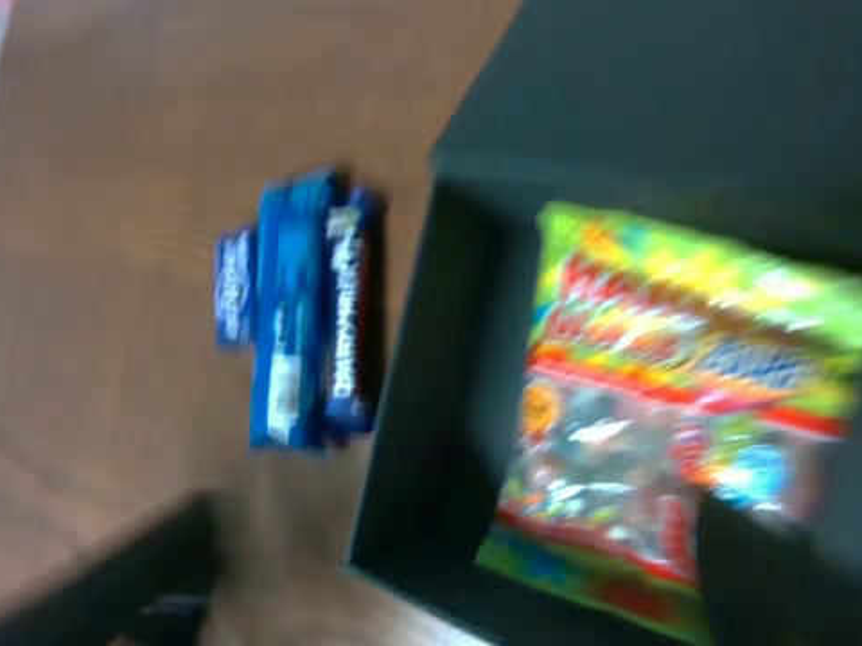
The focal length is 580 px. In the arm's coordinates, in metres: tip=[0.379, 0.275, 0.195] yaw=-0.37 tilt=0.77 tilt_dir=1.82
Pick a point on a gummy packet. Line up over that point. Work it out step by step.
Gummy packet: pixel (708, 340)
Where the gripper would land: (651, 466)
Error right in the image ≈ 0.027 m
Error up in the image ≈ 0.052 m
Image right, in the arm's axes = (cos(yaw), sin(yaw)) = (cos(-0.37), sin(-0.37)) = (0.932, -0.362)
Image up, in the arm's axes = (-sin(yaw), cos(yaw)) = (0.362, 0.932)
Move = error right * image right + error up * image up = 0.027 * (0.932, -0.362) + 0.052 * (0.362, 0.932) = (0.044, 0.039) m
Target = tip + move = (0.379, 0.275) + (0.044, 0.039) = (0.423, 0.314) m
Distance to move = sqrt(0.044^2 + 0.039^2) = 0.059 m
Lined up before the move (within 0.02 m)? 0.059 >= 0.02, so no
